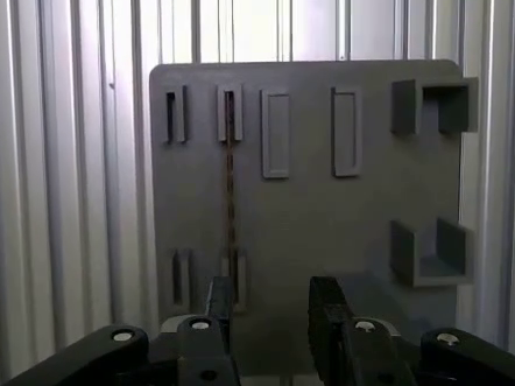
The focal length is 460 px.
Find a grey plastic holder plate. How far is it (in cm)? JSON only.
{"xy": [347, 146], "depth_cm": 30.1}
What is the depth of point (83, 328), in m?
0.319
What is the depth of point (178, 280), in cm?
30.0
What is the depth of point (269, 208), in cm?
30.8
